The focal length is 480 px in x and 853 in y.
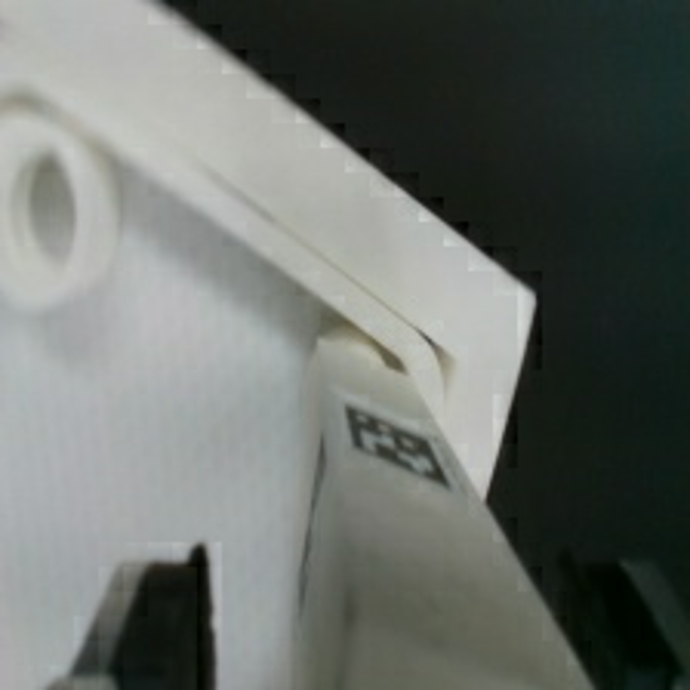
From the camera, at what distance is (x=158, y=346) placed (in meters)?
0.172

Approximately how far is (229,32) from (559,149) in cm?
12.1

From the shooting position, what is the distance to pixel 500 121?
0.585ft

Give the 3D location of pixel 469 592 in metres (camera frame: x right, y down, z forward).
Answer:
(0.017, 0.020, 0.068)

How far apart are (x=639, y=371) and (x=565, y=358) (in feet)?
0.101

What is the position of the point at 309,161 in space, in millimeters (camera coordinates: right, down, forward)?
(-12, -30, 147)

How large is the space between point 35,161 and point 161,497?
0.074 m

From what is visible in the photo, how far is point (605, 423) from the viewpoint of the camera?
19.2 cm

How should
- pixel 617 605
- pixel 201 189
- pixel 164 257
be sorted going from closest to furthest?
pixel 617 605, pixel 201 189, pixel 164 257

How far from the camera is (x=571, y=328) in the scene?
188mm

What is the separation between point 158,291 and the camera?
170mm

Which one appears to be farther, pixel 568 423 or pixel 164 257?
pixel 568 423

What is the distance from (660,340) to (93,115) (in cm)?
20.5

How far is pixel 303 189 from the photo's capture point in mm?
148

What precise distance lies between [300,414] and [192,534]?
47mm

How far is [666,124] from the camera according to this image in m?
0.184

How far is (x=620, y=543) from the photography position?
0.198m

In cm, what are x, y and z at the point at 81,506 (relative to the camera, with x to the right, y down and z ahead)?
(-9.6, 3.4, 17.5)

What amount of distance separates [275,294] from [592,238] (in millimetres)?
120

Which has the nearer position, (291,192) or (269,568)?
(291,192)

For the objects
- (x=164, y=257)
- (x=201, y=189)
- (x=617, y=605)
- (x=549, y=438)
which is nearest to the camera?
(x=617, y=605)

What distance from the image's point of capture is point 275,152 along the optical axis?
14.6cm

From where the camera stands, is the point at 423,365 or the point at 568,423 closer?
the point at 423,365
